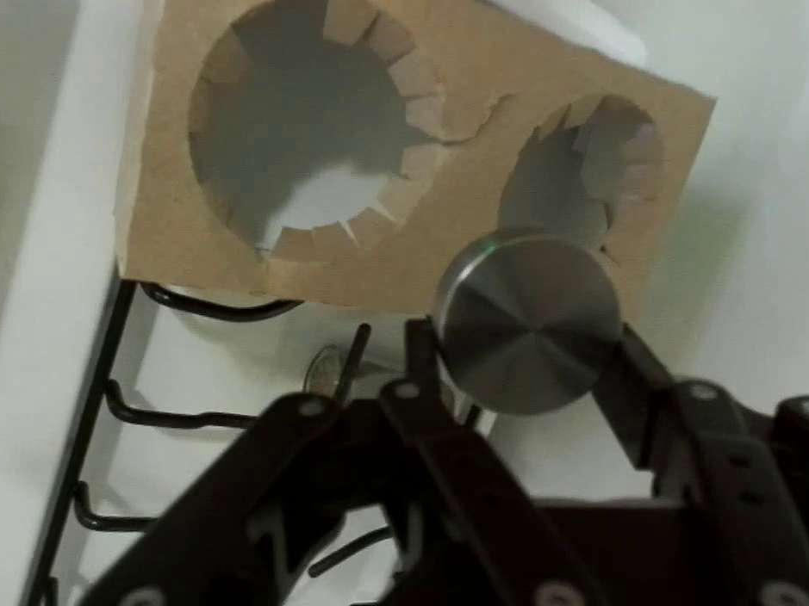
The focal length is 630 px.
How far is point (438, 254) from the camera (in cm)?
23.3
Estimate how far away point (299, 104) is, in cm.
29.9
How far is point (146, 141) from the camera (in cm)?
17.9
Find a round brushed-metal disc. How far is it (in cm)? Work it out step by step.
Position in the image: (527, 312)
Opposite edges: (504, 231), (552, 409)
Size in pixels = √((552 - 504)² + (409 - 231)²) = 184 px
Real size ≈ 4.7 cm
Distance = focal length × real size / size in pixels = 630 × 4.7 / 184 = 16.1 cm
